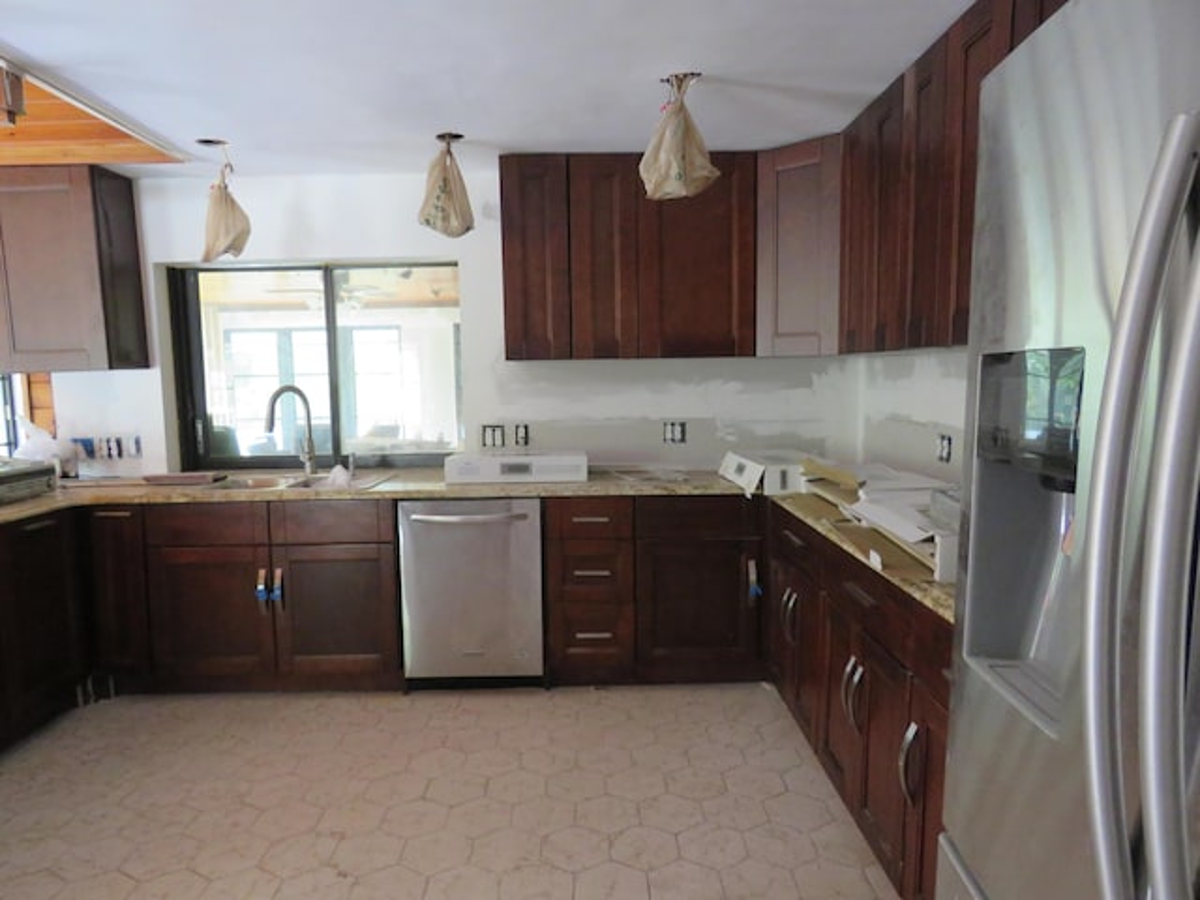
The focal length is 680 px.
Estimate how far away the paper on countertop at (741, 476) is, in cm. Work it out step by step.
Edges: (719, 466), (762, 483)
True size: about 18.7 cm
Apparent size = sqrt((762 - 719)^2 + (483 - 466)^2) = 46 px
Depth = focal length * true size / apparent size = 680 * 18.7 / 46 = 276.4 cm
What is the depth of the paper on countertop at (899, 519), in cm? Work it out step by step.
Edges: (859, 501), (935, 536)
True size: about 21.5 cm
Apparent size = sqrt((935 - 859)^2 + (536 - 501)^2) = 84 px
Depth = focal length * true size / apparent size = 680 * 21.5 / 84 = 174.0 cm
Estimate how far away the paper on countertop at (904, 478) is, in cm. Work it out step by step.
Edges: (859, 482), (950, 483)
True size: about 29.7 cm
Apparent size = sqrt((950 - 859)^2 + (483 - 482)^2) = 91 px
Depth = focal length * true size / apparent size = 680 * 29.7 / 91 = 221.9 cm
